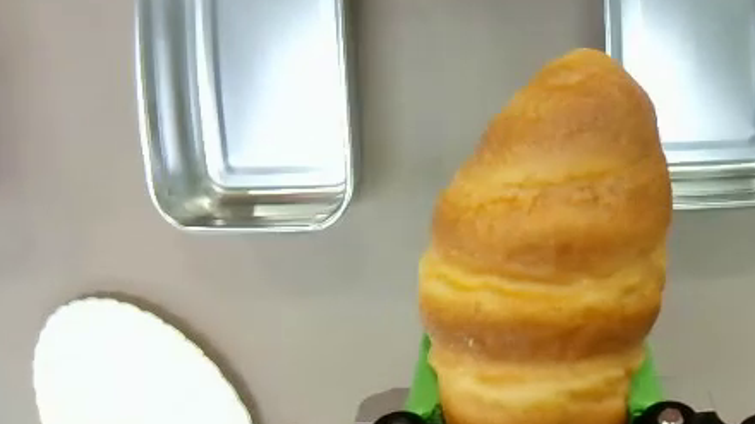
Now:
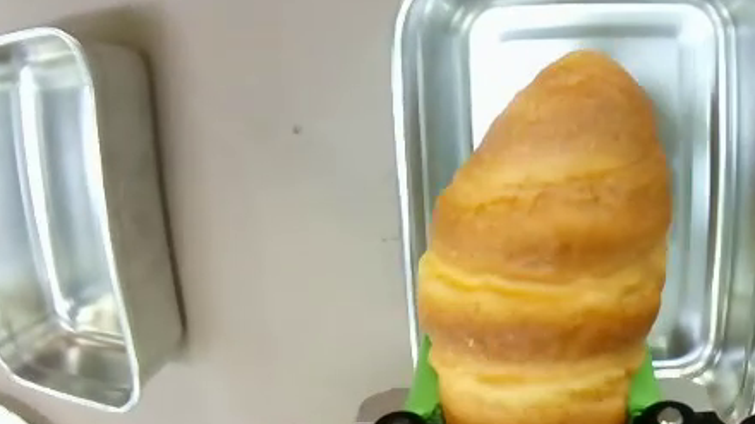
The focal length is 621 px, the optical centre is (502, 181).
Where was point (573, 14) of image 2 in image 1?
out of view
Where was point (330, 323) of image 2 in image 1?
hidden
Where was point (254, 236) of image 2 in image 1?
[438, 74]
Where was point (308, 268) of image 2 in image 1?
[485, 98]
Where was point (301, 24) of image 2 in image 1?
out of view
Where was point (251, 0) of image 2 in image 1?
out of view
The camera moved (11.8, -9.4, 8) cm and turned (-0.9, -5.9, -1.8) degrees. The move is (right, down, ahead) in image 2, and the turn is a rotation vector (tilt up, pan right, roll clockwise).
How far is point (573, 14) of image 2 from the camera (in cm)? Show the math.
Same point in image 1: out of view, so can't triangulate
Estimated depth ≈ 23.4 cm
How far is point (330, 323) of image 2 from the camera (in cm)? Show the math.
Same point in image 1: hidden, so can't triangulate
Estimated depth ≈ 28.0 cm
